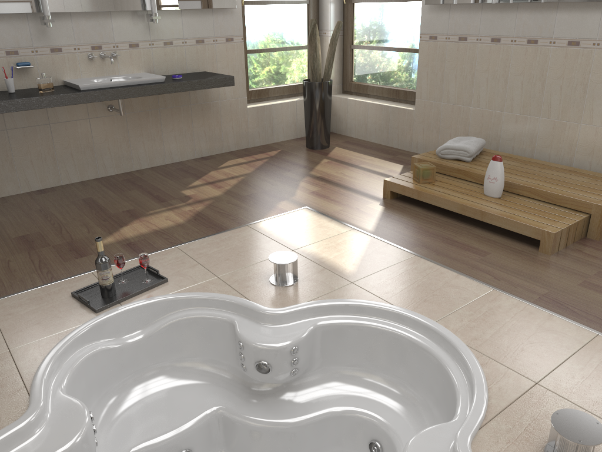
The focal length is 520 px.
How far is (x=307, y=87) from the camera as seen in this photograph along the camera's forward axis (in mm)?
4928

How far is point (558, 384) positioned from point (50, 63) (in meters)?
3.92

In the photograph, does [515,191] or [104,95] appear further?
[104,95]

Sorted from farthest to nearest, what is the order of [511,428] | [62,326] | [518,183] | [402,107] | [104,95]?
[402,107] → [104,95] → [518,183] → [62,326] → [511,428]

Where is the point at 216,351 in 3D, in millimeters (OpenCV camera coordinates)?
(-421, 621, 2581)

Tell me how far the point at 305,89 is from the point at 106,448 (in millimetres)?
3658

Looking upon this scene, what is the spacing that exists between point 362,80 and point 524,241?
301 centimetres

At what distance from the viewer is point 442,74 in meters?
4.51

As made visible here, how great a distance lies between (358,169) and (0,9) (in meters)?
2.90

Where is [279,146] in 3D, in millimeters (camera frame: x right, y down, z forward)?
(-217, -801, 5283)

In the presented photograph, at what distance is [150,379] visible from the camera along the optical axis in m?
2.54

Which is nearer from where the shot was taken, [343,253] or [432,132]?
[343,253]

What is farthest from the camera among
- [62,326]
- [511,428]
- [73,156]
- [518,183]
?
[73,156]

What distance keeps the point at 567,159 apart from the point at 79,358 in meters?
3.50

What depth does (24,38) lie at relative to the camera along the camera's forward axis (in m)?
3.79

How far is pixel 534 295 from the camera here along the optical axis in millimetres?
2526

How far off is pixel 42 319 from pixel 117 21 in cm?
270

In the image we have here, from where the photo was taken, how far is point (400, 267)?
2.82 metres

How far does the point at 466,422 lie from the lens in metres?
1.74

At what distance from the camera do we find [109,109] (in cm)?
429

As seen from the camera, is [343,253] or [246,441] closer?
[246,441]

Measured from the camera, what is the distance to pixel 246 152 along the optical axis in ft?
16.7

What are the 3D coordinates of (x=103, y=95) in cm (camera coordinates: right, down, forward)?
(-142, -94, 376)
